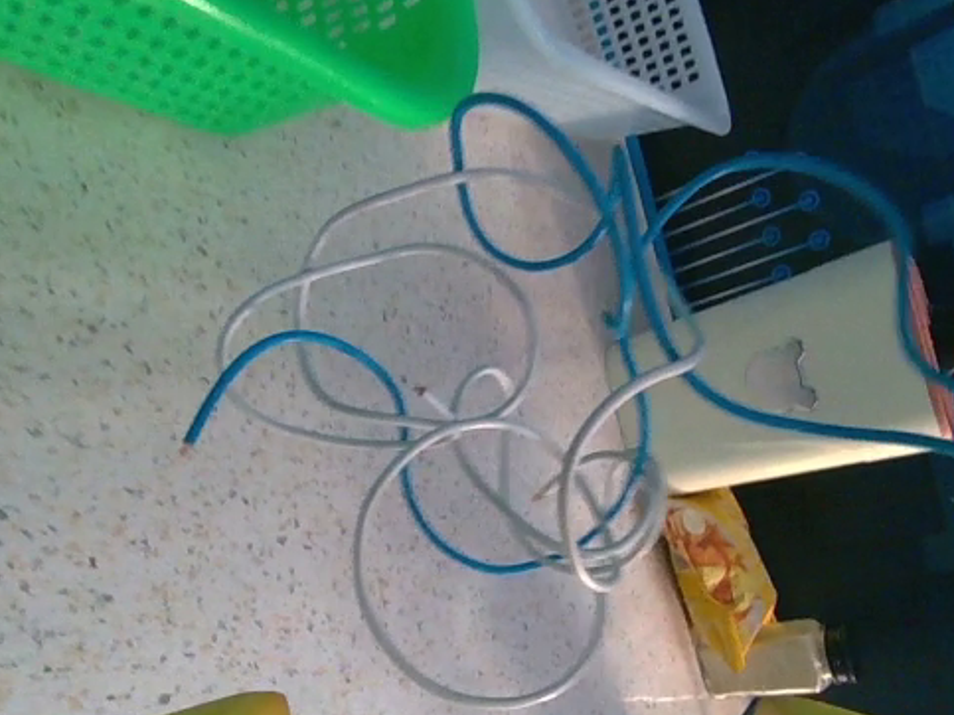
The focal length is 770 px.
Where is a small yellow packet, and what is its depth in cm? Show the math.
Position in the image: (721, 575)
Edges: (699, 494), (746, 653)
Span in the image = sqrt((746 - 699)**2 + (653 - 494)**2) = 166 px
True span ~ 11.6 cm
Distance = focal length * true span / span in the image = 770 * 11.6 / 166 = 53.8 cm
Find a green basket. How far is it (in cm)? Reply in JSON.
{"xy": [174, 62], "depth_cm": 23.3}
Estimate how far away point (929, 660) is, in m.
0.67
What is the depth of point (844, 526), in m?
0.69
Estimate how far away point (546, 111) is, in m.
0.49
